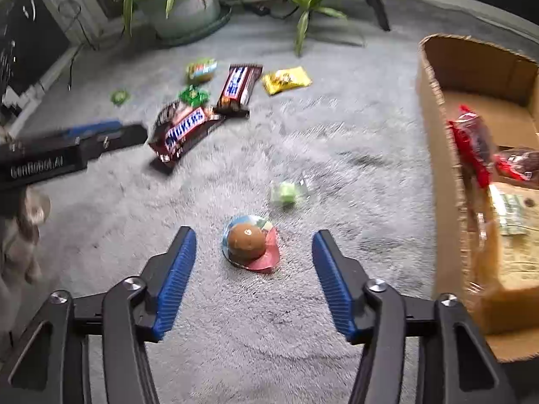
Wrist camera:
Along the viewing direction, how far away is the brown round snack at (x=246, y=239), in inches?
7.0 inches
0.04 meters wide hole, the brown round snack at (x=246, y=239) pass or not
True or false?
true
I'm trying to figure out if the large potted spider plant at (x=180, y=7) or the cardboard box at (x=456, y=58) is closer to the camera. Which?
the cardboard box
